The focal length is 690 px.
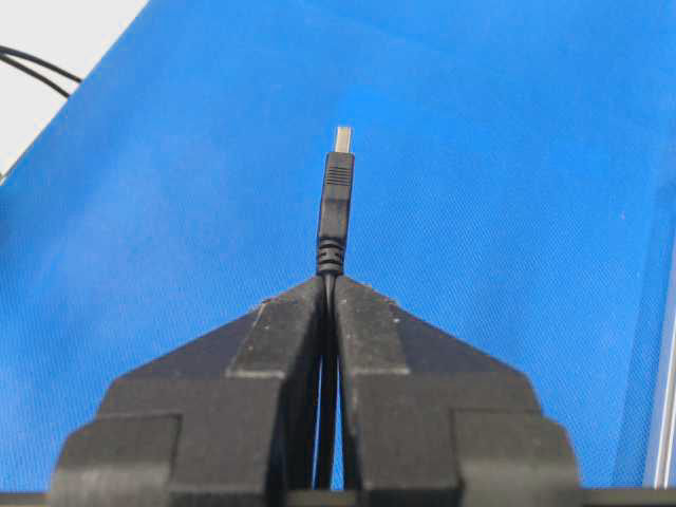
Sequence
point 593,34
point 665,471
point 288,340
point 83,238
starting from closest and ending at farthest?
point 288,340 → point 665,471 → point 83,238 → point 593,34

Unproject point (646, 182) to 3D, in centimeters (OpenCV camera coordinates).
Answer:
(14.0, -3.6, 30.7)

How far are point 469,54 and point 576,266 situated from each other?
12.3cm

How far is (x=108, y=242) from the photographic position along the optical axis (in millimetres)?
271

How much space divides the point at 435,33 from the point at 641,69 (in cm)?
10.4

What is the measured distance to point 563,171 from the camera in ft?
1.004

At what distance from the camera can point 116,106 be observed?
305 mm

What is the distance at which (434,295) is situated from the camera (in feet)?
0.886

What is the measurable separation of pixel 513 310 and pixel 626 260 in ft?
0.186

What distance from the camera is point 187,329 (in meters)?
0.255

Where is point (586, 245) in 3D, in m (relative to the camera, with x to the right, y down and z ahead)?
(0.106, -0.007, 0.287)

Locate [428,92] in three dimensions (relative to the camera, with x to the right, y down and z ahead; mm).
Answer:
(45, -80, 323)

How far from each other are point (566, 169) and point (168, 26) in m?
0.198

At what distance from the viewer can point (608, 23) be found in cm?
35.5

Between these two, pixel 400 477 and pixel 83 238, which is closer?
pixel 400 477

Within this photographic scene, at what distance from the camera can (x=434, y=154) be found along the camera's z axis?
30.5 centimetres

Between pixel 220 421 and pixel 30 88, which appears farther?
pixel 30 88

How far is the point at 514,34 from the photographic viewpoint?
34.6 cm

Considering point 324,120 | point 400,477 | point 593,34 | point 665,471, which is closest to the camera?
point 400,477

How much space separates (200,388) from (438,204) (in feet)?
0.744

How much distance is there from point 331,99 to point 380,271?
3.62 inches

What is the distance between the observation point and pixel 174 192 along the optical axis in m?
0.285
